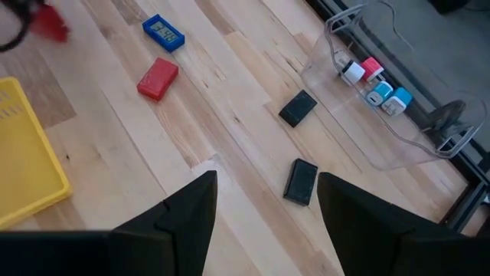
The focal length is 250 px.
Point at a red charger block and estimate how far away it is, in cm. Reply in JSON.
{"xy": [154, 84], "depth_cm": 36.4}
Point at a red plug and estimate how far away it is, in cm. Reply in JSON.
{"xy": [48, 26], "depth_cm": 33.8}
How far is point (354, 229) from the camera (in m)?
0.076
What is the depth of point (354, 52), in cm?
51.0
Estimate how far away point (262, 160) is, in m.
0.377
